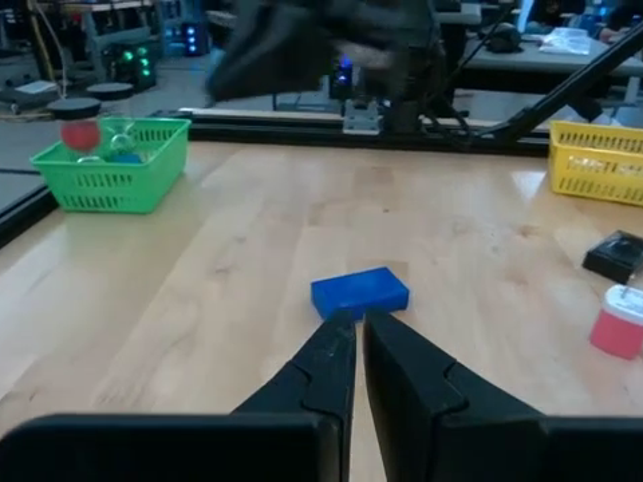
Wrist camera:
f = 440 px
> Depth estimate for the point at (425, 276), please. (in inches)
13.6
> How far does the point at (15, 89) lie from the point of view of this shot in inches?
132.4
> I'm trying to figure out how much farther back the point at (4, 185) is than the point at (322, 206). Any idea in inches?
77.4
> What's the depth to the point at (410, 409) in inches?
2.7
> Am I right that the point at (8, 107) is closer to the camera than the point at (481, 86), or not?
nope
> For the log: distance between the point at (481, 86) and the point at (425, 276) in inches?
27.8
